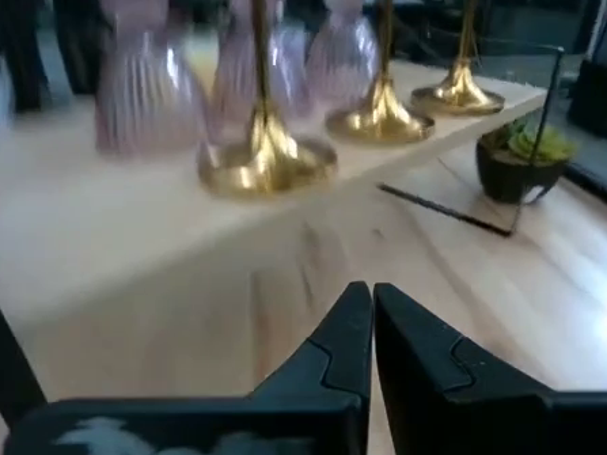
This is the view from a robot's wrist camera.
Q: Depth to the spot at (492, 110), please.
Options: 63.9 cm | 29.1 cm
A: 29.1 cm
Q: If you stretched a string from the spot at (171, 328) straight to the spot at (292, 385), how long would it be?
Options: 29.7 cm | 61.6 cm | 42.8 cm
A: 29.7 cm
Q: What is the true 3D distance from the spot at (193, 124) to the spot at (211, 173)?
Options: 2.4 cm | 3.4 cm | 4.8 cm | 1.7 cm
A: 4.8 cm
